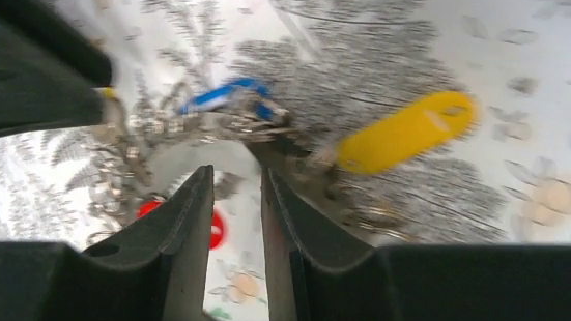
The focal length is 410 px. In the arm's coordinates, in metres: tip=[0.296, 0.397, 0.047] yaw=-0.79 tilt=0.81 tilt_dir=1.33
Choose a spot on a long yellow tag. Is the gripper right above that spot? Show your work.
Long yellow tag: at (436, 118)
Spot straight below the gripper: (268, 155)
Error right in the picture: about 0.064 m
Error up in the picture: about 0.023 m
Picture right, in the arm's axes = (cos(yaw), sin(yaw)) = (cos(-0.79), sin(-0.79)) = (0.704, -0.710)
Picture up, in the arm's axes = (-sin(yaw), cos(yaw)) = (0.710, 0.704)
Move = error right * picture right + error up * picture up = 0.064 * (0.704, -0.710) + 0.023 * (0.710, 0.704) = (0.061, -0.029) m
Goal = tip + move = (0.296, 0.397) + (0.061, -0.029) = (0.357, 0.368) m
Length of the move = sqrt(0.061^2 + (-0.029)^2) = 0.068 m
Lined up (within 0.02 m)? 0.068 >= 0.02, so no
